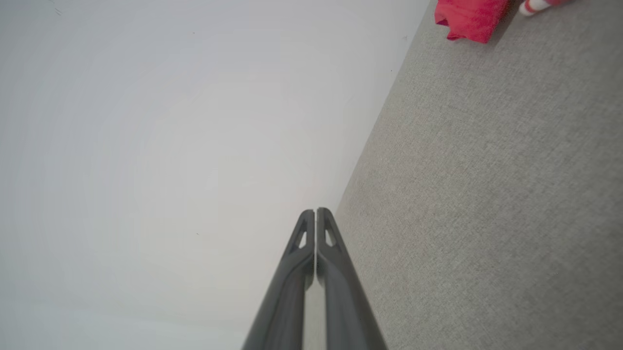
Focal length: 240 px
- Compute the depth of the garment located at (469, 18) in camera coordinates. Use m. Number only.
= 0.178
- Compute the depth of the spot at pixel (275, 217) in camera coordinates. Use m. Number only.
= 0.685
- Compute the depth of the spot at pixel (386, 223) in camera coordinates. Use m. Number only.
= 0.270
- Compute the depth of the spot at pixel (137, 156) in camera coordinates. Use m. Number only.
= 0.560
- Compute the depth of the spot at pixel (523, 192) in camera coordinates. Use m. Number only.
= 0.140
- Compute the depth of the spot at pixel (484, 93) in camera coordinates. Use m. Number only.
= 0.186
